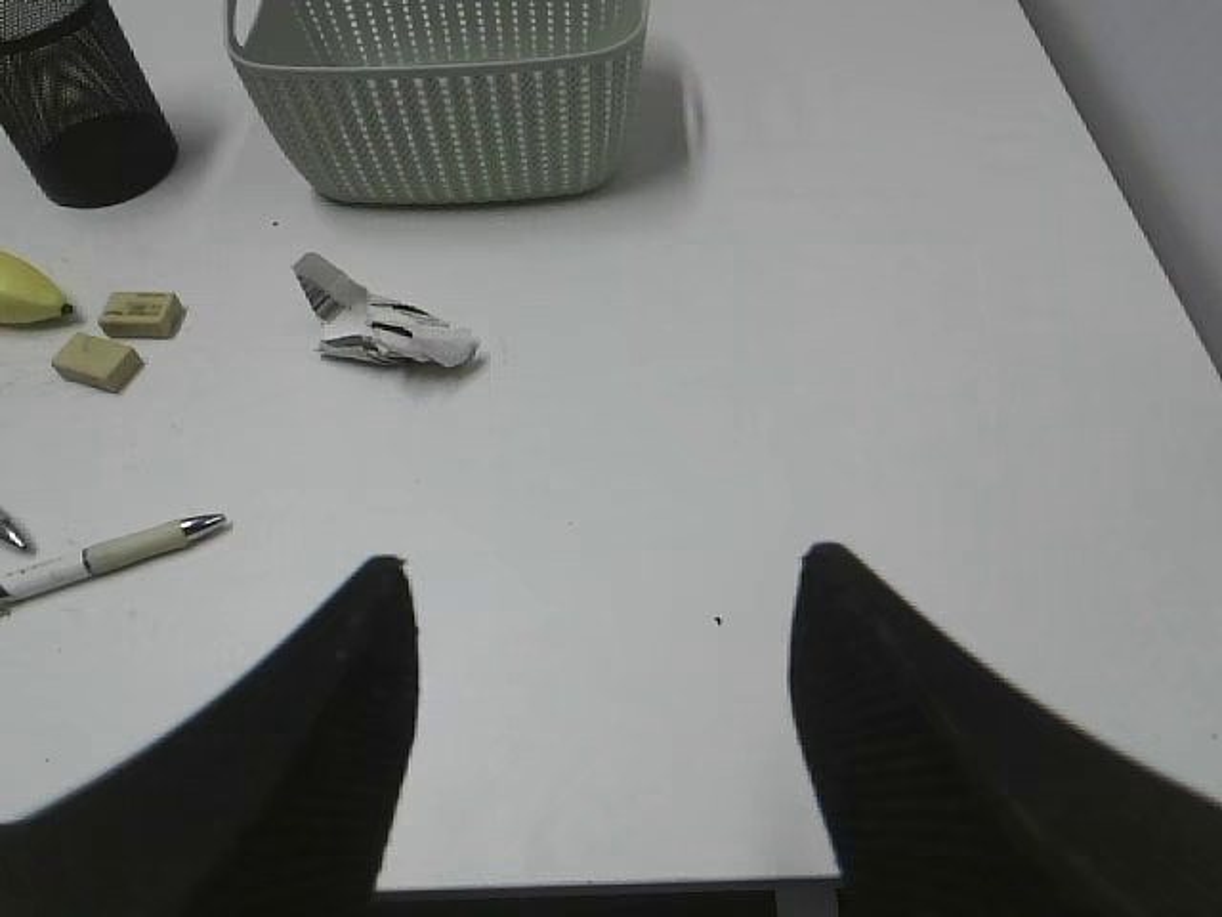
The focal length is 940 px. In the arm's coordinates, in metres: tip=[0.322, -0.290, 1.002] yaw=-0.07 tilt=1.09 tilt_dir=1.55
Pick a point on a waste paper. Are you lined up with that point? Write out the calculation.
Waste paper: at (384, 325)
Going straight down, the gripper lands: below the picture
Error right in the picture ≈ -0.117 m
Error up in the picture ≈ 0.254 m
Picture right, in the arm's axes = (cos(yaw), sin(yaw)) = (cos(-0.07), sin(-0.07)) = (0.998, -0.070)
Picture up, in the arm's axes = (-sin(yaw), cos(yaw)) = (0.070, 0.998)
Move = error right × picture right + error up × picture up = -0.117 × (0.998, -0.070) + 0.254 × (0.070, 0.998) = (-0.099, 0.262) m
New position = tip + move = (0.322, -0.290) + (-0.099, 0.262) = (0.223, -0.028) m
Length of the move = √((-0.099)² + 0.262²) = 0.280 m
Lined up (within 0.02 m)? 0.280 ≥ 0.02, so no
